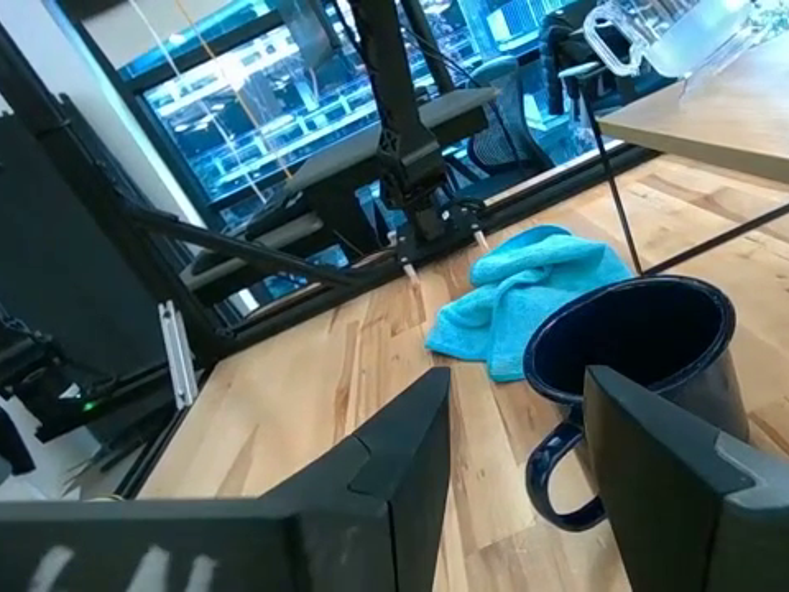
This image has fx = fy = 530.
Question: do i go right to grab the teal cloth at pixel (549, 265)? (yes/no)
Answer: Yes

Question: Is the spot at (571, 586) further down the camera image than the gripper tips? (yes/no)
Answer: Yes.

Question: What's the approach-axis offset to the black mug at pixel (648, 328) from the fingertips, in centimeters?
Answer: About 18.0 centimeters, forward only.

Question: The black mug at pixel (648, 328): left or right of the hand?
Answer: Looks like right.

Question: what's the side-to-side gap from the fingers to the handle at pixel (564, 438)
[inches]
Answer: Around 1.2 inches right.

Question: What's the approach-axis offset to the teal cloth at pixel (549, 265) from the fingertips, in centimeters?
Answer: Something like 40.3 centimeters.

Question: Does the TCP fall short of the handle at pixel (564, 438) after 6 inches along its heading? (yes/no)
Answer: No

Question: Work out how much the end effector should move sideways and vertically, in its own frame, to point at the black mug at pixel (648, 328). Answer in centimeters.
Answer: Move 8.8 centimeters right and 6.6 centimeters down.

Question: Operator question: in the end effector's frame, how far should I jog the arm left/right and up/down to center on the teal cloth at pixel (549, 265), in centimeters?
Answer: It's 6.3 centimeters right and 9.9 centimeters down.

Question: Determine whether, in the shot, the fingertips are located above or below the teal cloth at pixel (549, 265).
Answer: In the shot, the fingertips are below the teal cloth at pixel (549, 265).

